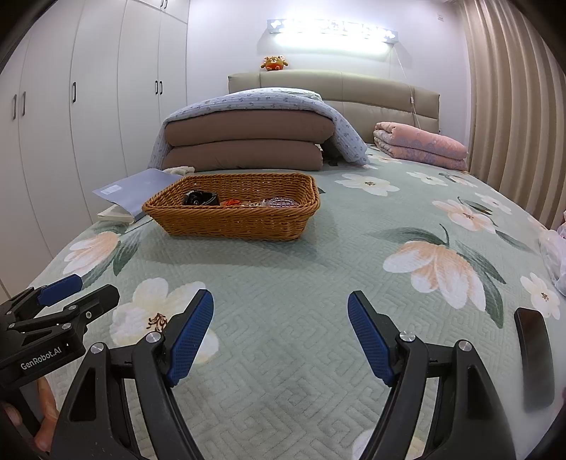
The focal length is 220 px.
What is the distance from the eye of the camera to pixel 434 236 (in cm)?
33.5

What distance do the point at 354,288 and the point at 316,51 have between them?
2.051 metres

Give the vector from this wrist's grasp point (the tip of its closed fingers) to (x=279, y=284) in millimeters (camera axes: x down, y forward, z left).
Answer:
(20, 120, 4)

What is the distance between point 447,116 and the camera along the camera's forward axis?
142.7cm

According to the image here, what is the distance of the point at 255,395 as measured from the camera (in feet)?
0.447

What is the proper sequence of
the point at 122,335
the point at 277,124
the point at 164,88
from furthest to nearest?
1. the point at 164,88
2. the point at 277,124
3. the point at 122,335

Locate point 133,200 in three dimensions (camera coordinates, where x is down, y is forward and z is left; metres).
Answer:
(-0.084, 0.422, 0.348)

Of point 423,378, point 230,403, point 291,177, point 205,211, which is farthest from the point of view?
point 291,177

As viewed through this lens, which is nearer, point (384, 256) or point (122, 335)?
point (122, 335)

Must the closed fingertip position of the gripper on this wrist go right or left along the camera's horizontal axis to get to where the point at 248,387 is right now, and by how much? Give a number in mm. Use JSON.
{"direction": "left", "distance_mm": 28}

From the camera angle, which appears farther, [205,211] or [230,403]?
[205,211]

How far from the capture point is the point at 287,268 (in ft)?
0.899

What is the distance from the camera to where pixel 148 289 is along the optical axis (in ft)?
0.765

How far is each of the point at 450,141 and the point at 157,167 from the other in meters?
1.652

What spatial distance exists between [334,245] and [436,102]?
203.5 centimetres

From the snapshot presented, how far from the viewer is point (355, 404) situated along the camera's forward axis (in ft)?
0.407

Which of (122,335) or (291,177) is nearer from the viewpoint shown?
(122,335)

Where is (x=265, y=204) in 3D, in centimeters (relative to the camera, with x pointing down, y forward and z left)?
(-5.7, 39.3, 3.0)

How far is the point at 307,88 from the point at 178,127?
48.94 inches

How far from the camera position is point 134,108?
1073 millimetres

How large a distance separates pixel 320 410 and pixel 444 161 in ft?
4.891

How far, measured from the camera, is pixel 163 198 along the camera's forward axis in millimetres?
358

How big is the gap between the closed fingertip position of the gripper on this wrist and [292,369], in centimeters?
8.1

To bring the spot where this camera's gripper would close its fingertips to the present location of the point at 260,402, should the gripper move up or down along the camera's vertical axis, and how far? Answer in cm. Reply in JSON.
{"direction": "down", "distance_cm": 9.2}

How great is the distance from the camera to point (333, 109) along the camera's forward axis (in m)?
0.657

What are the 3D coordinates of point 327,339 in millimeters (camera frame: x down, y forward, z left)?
(96, 182, -42)

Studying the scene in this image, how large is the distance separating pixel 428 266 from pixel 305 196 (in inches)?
9.41
